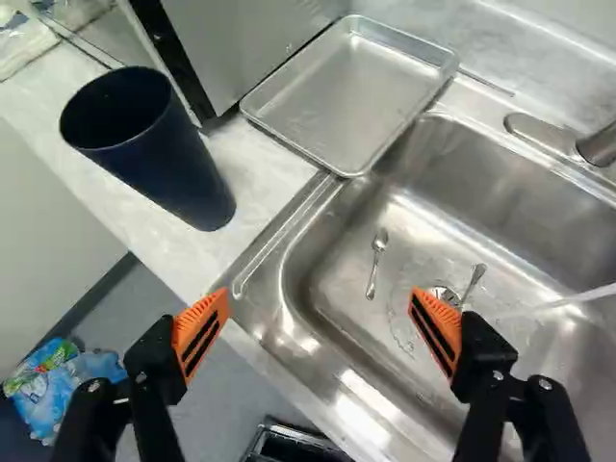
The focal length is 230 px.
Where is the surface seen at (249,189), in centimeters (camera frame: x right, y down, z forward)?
(-10.0, -7.7, 34.2)

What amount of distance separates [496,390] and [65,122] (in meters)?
0.320

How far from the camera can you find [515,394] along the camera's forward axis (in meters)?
0.101

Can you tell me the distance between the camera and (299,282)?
41.6 cm

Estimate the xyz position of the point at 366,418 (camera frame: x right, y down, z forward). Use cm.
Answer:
(5.3, 19.0, 24.6)

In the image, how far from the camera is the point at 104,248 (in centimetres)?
104.8

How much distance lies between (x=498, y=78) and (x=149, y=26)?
0.519 metres

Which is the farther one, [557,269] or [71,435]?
[557,269]

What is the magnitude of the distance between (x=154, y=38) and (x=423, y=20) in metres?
0.437

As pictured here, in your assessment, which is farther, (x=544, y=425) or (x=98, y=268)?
(x=98, y=268)

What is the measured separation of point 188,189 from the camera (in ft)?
0.729

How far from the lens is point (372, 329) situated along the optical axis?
1.552 feet

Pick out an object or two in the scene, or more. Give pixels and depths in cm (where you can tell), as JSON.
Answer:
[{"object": "drain", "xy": [443, 295]}, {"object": "metal tray", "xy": [356, 91], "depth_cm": 39.5}, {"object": "sink", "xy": [500, 192], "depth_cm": 41.3}, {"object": "dark blue cup", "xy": [178, 168], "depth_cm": 19.8}, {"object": "counter", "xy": [38, 101]}]

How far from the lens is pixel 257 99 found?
1.220ft

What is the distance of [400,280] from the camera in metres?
0.506

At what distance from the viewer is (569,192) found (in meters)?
0.345

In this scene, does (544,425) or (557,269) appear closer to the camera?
(544,425)

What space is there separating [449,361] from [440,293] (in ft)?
1.381
